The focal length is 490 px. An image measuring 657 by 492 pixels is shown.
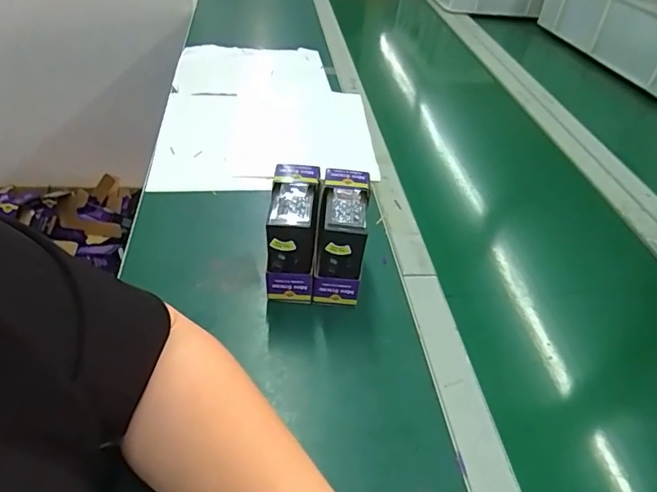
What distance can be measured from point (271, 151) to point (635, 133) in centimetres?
79.3

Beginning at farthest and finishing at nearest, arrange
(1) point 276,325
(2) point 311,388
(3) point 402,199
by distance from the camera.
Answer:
(3) point 402,199
(1) point 276,325
(2) point 311,388

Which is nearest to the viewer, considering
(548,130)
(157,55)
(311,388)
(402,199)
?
(311,388)

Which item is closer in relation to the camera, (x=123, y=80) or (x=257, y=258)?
(x=257, y=258)

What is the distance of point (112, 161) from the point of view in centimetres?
161.7

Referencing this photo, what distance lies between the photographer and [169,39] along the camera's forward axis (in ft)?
4.272

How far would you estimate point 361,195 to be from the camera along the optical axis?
0.487 m

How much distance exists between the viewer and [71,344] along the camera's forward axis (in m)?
0.257

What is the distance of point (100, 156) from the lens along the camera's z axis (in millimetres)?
1622

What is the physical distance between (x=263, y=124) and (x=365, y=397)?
70.1cm

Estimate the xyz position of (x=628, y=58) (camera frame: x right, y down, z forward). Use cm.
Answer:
(66.9, -41.9, 107.6)

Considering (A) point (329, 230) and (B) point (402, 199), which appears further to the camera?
(B) point (402, 199)

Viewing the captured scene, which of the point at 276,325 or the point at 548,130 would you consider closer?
the point at 276,325

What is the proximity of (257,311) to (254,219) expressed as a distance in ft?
0.445

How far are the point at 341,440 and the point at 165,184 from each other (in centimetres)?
46.3

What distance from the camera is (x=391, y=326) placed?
0.488 meters

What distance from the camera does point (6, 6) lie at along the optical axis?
142.9 centimetres

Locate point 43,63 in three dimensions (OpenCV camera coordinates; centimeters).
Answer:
(-86.0, -55.0, 150.0)

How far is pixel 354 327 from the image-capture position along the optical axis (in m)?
0.483

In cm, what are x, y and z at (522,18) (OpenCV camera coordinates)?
(52.2, -61.4, 130.5)

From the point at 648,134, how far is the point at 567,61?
267 mm

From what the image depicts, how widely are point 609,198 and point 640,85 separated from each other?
0.472 meters

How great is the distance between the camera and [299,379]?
434mm
